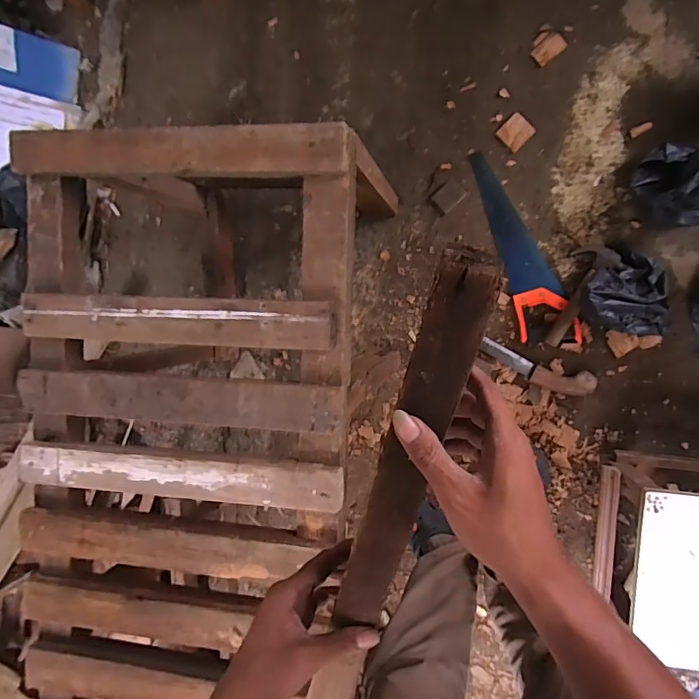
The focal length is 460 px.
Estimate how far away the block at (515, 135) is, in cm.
93.7
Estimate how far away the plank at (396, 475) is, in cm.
33.2
